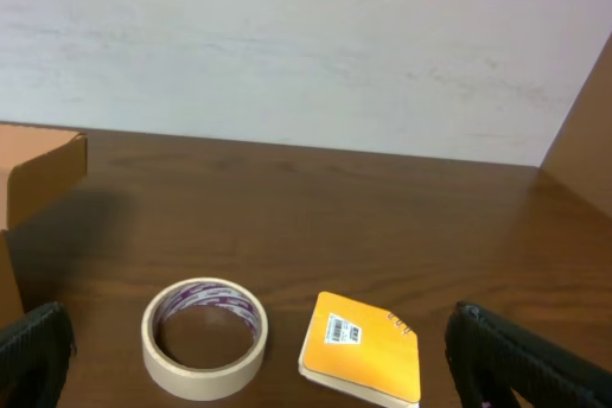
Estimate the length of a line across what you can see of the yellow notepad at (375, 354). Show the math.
Physical size ≈ 8.2 cm
Endpoints: (306, 332), (418, 369)
Size in pixels = √((418 - 306)² + (369 - 332)²) = 118 px
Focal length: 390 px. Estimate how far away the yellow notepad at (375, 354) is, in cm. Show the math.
Distance from the camera = focal length × physical size / size in pixels = 390 × 8.2 / 118 = 27.1 cm
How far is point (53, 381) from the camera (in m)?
0.085
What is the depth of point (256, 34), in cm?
54.5
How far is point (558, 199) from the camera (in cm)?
56.6
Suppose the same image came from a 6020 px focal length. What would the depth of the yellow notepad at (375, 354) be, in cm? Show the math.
Distance from the camera = focal length × physical size / size in pixels = 6020 × 8.2 / 118 = 418.3 cm
